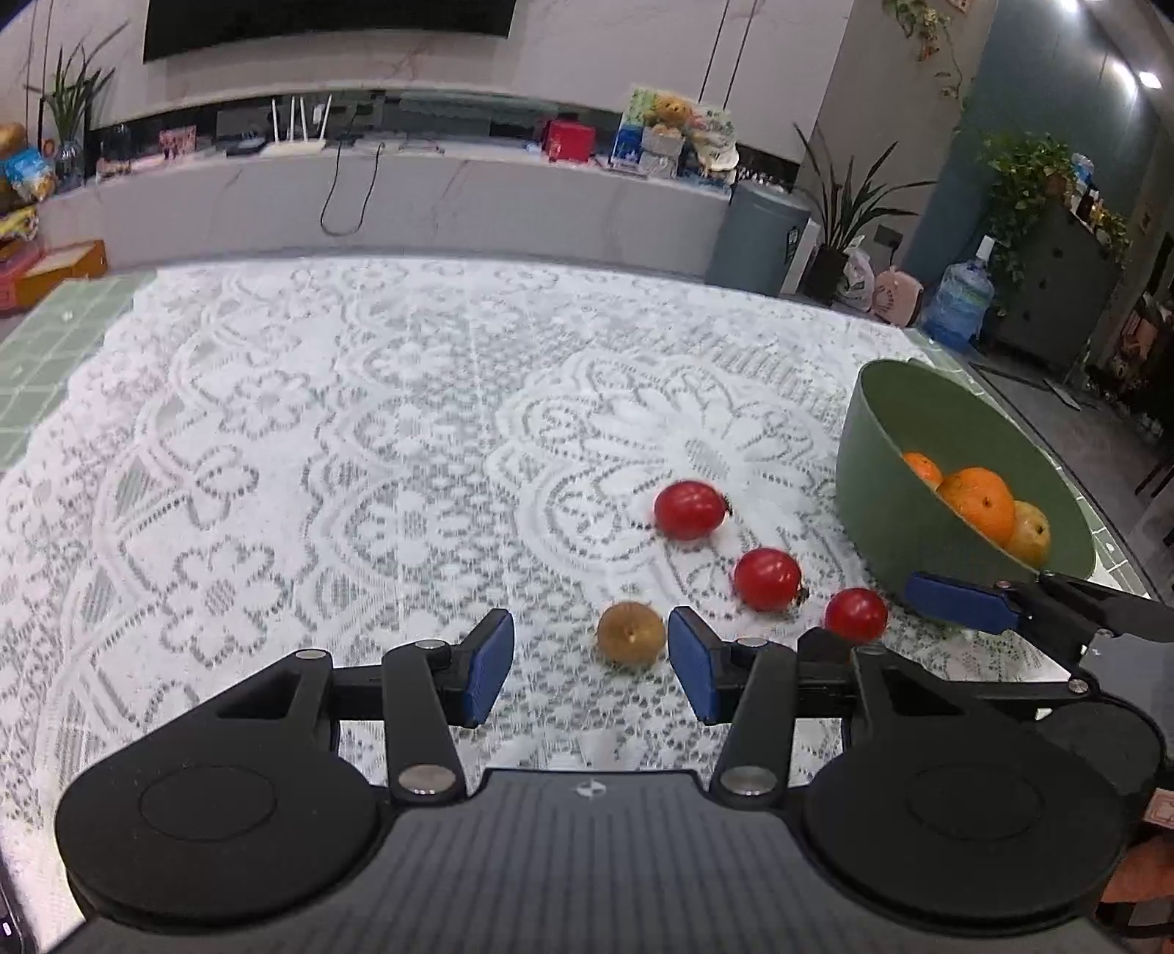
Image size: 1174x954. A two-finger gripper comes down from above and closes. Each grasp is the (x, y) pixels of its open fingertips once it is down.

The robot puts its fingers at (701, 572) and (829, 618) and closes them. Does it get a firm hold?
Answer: No

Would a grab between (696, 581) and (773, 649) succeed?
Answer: No

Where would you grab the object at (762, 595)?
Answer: [[697, 602], [821, 581]]

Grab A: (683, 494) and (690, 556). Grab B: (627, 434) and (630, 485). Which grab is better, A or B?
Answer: A

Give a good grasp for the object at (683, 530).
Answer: [[634, 510], [734, 523]]

